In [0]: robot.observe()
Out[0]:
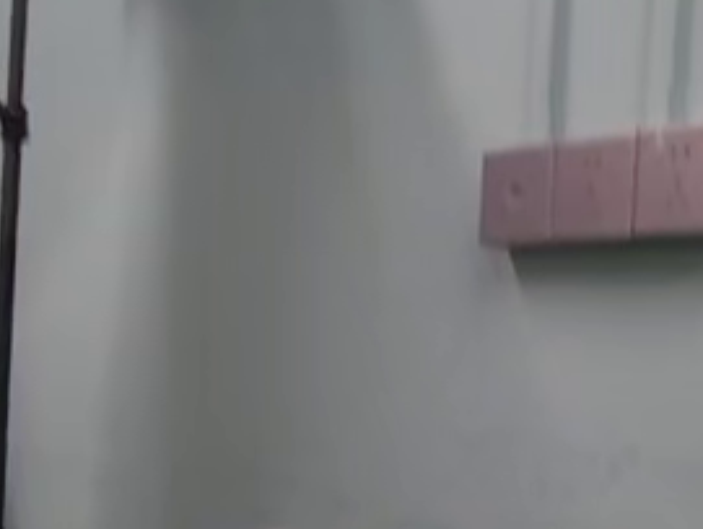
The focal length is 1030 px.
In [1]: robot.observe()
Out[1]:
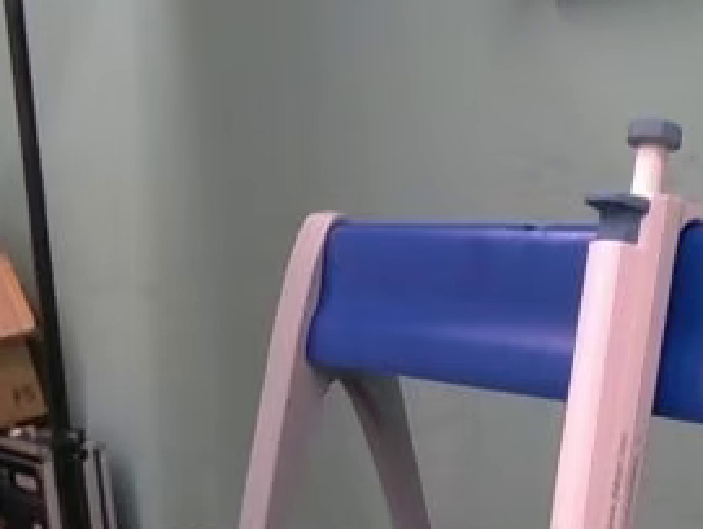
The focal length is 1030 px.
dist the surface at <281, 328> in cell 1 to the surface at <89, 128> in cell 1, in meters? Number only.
1.29
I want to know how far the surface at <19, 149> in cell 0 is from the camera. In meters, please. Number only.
1.20
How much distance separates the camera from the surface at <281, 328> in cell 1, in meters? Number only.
0.51
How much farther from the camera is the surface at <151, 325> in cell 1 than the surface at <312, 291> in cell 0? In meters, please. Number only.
0.41
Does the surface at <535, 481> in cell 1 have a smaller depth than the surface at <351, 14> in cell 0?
Yes.
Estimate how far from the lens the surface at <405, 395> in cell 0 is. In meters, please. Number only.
1.07
